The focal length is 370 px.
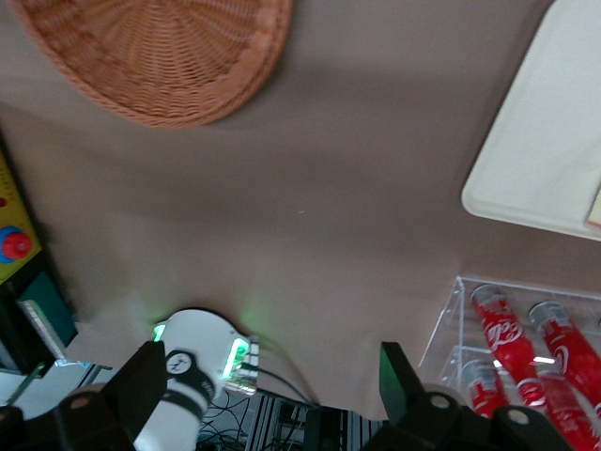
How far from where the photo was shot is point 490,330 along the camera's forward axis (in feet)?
1.663

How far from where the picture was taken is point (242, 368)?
73.9cm

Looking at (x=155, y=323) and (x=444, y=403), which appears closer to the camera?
(x=444, y=403)

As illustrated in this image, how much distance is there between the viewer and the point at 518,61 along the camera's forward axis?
0.394 metres

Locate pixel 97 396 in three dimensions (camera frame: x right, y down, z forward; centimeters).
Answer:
(-6.2, 5.0, 10.9)

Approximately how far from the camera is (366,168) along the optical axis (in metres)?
0.486

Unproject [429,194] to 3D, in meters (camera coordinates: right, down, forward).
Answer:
(0.172, -0.050, 0.495)

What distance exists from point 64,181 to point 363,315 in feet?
1.751

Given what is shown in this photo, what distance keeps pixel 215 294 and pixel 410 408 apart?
593mm

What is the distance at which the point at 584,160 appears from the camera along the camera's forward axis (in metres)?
0.442

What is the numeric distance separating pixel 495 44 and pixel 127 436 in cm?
46.2

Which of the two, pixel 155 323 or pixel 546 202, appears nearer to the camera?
pixel 546 202

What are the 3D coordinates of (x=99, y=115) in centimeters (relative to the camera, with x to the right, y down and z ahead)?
(-27.7, -15.7, 49.2)

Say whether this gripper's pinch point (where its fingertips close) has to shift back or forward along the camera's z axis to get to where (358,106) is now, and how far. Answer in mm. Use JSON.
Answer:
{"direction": "forward", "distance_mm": 278}

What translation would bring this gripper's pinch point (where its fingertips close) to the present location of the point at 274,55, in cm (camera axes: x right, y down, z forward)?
(-1.7, -23.1, 20.8)

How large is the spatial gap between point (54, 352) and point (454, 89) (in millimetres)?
767

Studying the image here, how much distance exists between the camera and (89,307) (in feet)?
2.401

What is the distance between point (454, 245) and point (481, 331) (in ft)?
0.485

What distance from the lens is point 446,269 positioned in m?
0.562

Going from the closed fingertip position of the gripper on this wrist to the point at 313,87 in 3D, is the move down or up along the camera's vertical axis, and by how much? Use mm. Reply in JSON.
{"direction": "up", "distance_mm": 223}

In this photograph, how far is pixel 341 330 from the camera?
67.0 cm

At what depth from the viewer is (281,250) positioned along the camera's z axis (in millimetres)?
584

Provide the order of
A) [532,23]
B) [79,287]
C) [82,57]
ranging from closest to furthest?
[532,23] → [82,57] → [79,287]

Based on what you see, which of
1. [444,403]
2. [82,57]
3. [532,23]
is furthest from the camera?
[82,57]

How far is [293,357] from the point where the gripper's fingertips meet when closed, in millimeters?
606

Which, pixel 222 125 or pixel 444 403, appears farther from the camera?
pixel 222 125

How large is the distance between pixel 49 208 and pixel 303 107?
0.459 m
